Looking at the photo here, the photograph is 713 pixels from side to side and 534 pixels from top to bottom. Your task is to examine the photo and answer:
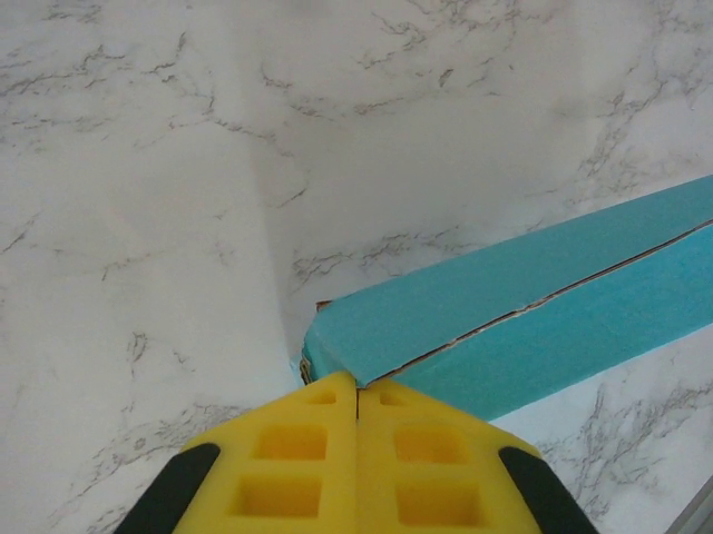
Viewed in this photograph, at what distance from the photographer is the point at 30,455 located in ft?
0.615

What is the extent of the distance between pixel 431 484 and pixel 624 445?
274 mm

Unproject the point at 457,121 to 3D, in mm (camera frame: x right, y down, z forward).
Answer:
(61, -86, 261)

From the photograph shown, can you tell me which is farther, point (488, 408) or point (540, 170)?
point (540, 170)

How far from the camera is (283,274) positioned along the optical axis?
0.224 m

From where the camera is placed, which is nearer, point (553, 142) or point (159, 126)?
point (159, 126)

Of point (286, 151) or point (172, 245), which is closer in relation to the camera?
point (172, 245)

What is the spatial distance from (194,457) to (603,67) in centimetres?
34.6

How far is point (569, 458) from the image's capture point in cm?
25.6

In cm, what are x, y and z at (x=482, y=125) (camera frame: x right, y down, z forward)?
(7.8, -8.6, 26.5)

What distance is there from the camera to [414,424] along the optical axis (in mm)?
71

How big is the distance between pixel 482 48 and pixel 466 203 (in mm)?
102

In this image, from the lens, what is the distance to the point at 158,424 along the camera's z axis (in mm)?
202

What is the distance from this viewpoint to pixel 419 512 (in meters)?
0.060

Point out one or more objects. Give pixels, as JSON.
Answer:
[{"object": "paper box", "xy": [535, 302]}]

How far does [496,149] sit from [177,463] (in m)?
0.254

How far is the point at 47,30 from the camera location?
0.207m

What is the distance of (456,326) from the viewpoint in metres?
0.108
